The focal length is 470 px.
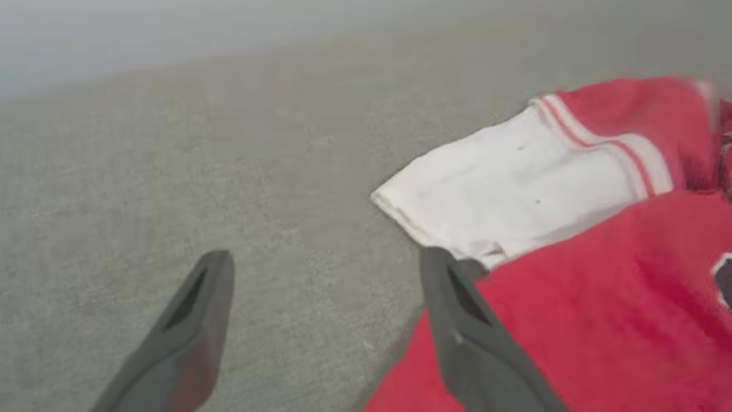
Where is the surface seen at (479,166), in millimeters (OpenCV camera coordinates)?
(61, -22, 261)

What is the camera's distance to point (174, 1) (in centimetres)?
37.1

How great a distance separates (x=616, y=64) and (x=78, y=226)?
0.370 metres

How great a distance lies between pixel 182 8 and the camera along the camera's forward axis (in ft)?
1.243

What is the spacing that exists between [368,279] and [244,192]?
3.07 inches

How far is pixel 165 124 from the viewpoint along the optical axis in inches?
10.24

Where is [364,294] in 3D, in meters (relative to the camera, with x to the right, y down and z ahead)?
(-0.001, 0.040, 0.219)

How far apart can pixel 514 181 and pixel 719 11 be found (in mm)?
369

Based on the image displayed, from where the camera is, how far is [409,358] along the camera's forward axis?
0.653 feet

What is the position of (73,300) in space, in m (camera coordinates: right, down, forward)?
(-0.128, 0.042, 0.199)

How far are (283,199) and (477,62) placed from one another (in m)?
0.179

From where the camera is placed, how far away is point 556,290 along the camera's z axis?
209mm

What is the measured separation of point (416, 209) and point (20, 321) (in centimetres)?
18.5

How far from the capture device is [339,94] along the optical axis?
0.292 m

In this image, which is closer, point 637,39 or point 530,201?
point 530,201

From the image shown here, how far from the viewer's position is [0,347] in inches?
7.27

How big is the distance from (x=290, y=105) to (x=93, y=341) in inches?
6.41

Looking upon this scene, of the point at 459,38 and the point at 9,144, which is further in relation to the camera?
the point at 459,38

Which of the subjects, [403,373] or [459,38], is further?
[459,38]

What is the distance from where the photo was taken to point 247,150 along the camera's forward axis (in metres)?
0.256

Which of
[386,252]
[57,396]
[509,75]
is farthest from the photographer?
[509,75]

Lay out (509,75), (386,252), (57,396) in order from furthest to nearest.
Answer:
(509,75), (386,252), (57,396)

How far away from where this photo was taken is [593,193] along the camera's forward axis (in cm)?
24.4
